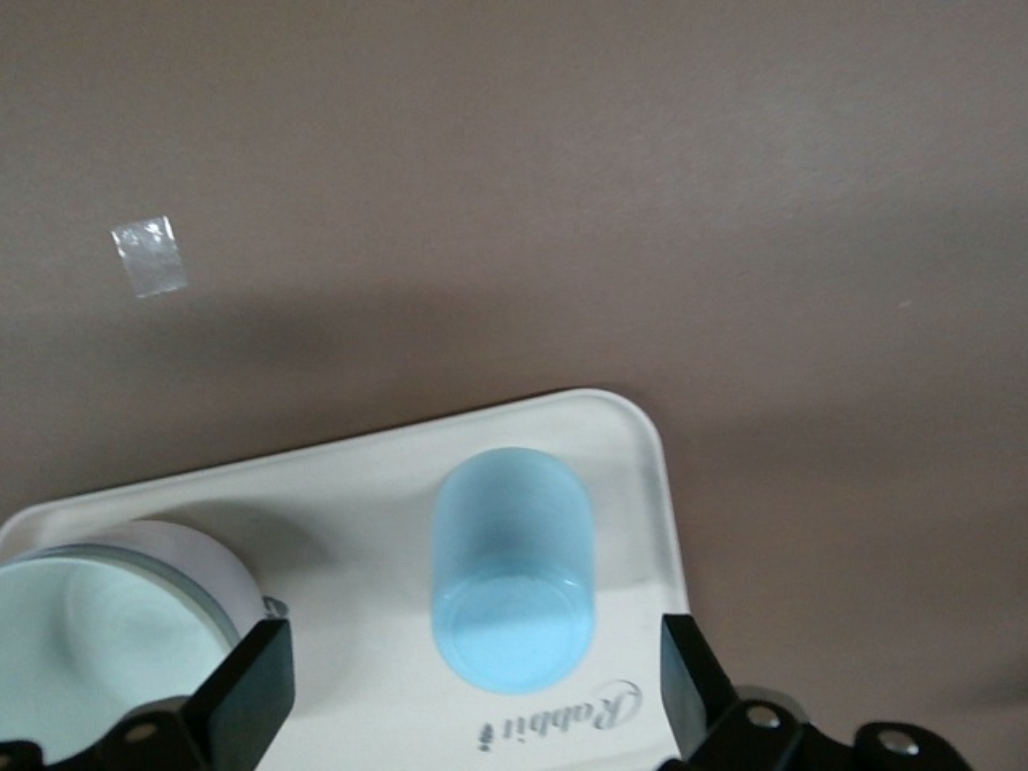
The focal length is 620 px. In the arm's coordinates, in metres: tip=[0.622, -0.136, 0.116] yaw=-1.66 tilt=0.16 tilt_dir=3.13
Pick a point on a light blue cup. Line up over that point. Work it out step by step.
Light blue cup: at (516, 569)
Going straight down, the gripper lands at: (486, 538)
Offset right in the picture ≈ 0.010 m
Offset up in the picture ≈ -0.003 m
Picture right, in the arm's axes = (cos(yaw), sin(yaw)) = (cos(-1.66), sin(-1.66)) = (-0.089, -0.996)
Picture up, in the arm's axes = (-sin(yaw), cos(yaw)) = (0.996, -0.089)
Move = offset right × picture right + offset up × picture up = 0.010 × (-0.089, -0.996) + (-0.003) × (0.996, -0.089) = (-0.004, -0.010) m
Target = tip + move = (0.622, -0.136) + (-0.004, -0.010) = (0.618, -0.146) m
Length of the move = √((-0.004)² + (-0.010)²) = 0.011 m
Lined up before the move (within 0.02 m)? 0.011 < 0.02, so yes
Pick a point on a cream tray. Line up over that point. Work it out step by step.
Cream tray: at (339, 484)
Going straight down, the gripper lands at: (486, 538)
Offset right in the picture ≈ -0.070 m
Offset up in the picture ≈ -0.008 m, after correcting for the viewing angle (in raw pixels, the point is above the landing spot)
Picture right, in the arm's axes = (cos(yaw), sin(yaw)) = (cos(-1.66), sin(-1.66)) = (-0.089, -0.996)
Picture up, in the arm's axes = (-sin(yaw), cos(yaw)) = (0.996, -0.089)
Move = offset right × picture right + offset up × picture up = -0.070 × (-0.089, -0.996) + (-0.008) × (0.996, -0.089) = (-0.002, 0.070) m
Target = tip + move = (0.622, -0.136) + (-0.002, 0.070) = (0.620, -0.066) m
Length of the move = √((-0.002)² + 0.070²) = 0.070 m
Lined up before the move (within 0.02 m)? 0.070 ≥ 0.02, so no
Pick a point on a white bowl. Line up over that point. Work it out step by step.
White bowl: at (114, 628)
Going straight down, the gripper lands at: (486, 538)
Offset right in the picture ≈ -0.173 m
Offset up in the picture ≈ -0.068 m
Picture right, in the arm's axes = (cos(yaw), sin(yaw)) = (cos(-1.66), sin(-1.66)) = (-0.089, -0.996)
Picture up, in the arm's axes = (-sin(yaw), cos(yaw)) = (0.996, -0.089)
Move = offset right × picture right + offset up × picture up = -0.173 × (-0.089, -0.996) + (-0.068) × (0.996, -0.089) = (-0.052, 0.178) m
Target = tip + move = (0.622, -0.136) + (-0.052, 0.178) = (0.570, 0.042) m
Length of the move = √((-0.052)² + 0.178²) = 0.185 m
Lined up before the move (within 0.02 m)? 0.185 ≥ 0.02, so no
